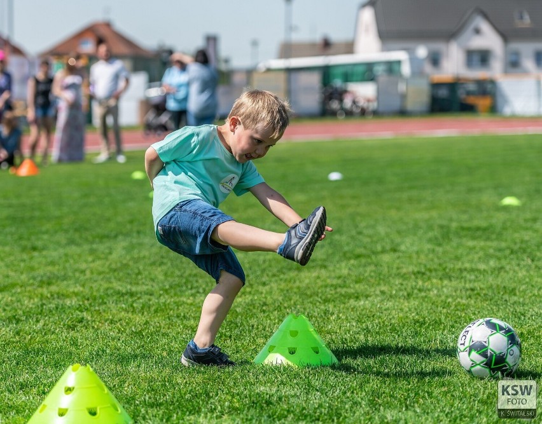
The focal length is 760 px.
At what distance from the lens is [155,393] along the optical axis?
357 cm

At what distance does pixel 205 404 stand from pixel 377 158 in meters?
14.0

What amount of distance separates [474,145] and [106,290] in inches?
624

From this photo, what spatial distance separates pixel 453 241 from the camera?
757 cm

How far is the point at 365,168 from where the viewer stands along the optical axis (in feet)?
48.8

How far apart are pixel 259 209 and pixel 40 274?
403 centimetres

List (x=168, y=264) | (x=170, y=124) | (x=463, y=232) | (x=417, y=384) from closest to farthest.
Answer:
(x=417, y=384)
(x=168, y=264)
(x=463, y=232)
(x=170, y=124)

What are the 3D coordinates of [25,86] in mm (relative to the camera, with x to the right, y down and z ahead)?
(-10108, -5192, 31234)

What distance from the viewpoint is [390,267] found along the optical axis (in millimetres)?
6535

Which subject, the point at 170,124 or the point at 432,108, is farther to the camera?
the point at 432,108

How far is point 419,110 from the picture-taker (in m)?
45.9

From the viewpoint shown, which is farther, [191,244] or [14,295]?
[14,295]

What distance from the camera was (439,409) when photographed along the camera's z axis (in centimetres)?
333

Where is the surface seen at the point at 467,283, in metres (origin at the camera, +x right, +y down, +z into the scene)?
(1.52, 0.56, 5.88)

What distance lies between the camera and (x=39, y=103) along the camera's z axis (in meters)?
16.1

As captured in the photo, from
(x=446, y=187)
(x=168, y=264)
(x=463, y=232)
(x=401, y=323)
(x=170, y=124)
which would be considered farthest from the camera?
(x=170, y=124)

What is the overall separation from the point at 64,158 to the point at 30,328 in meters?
12.7

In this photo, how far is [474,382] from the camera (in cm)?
371

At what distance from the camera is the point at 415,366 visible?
13.0 ft

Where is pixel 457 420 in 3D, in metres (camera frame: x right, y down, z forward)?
(0.79, 0.88, 3.20)

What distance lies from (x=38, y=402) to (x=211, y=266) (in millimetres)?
1130

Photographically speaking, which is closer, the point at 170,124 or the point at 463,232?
the point at 463,232

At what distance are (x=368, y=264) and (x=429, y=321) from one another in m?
1.82
